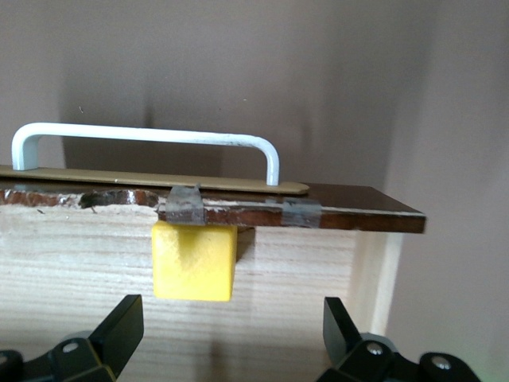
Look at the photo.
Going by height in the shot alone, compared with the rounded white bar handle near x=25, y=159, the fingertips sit lower.
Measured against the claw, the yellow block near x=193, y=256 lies left.
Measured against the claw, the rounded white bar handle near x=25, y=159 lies left.
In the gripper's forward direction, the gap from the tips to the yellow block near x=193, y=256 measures 2.7 cm.
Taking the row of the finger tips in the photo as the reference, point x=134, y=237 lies above it.
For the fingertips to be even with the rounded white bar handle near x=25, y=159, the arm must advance 4.3 cm.
